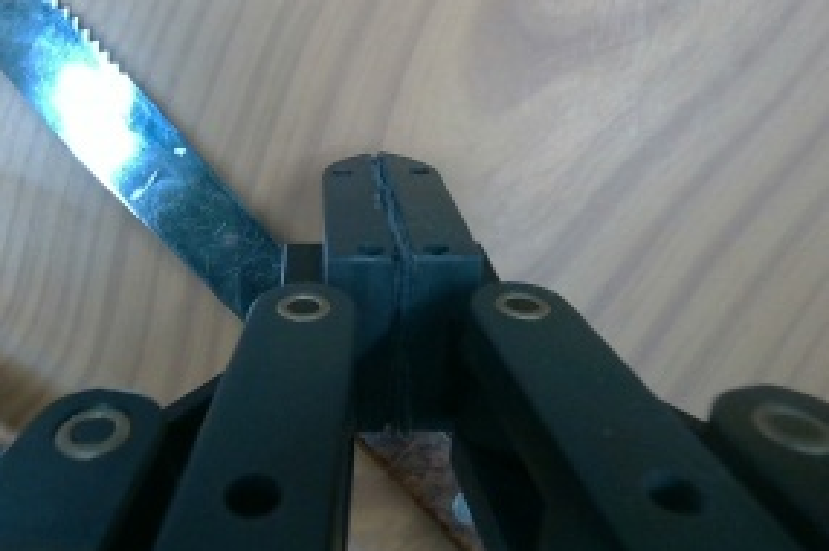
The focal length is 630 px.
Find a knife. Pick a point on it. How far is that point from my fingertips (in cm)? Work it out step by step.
Where the fingertips would meet: at (358, 205), depth ≈ 10.8 cm
Knife: at (94, 102), depth ≈ 10.7 cm
Forward = object depth - fingertip depth = 10.7 - 10.8 = -0.1 cm
Right of the fingertips ≈ -4.5 cm
Down from the fingertips ≈ -1.7 cm
Total distance = √(forward² + right² + down²) = √((-0.1)² + (-4.5)² + (-1.7)²) = 4.8 cm
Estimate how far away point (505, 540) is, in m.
0.068
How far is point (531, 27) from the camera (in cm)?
11.0
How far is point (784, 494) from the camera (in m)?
0.050
